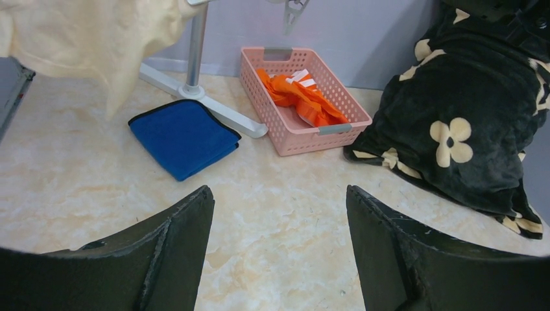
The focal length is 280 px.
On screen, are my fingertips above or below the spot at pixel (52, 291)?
Above.
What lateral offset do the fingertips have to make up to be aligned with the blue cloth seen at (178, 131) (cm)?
19.1 cm to the left.
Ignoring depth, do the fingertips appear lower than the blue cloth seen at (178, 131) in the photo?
Yes.
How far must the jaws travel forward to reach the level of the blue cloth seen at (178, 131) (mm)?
295 mm.
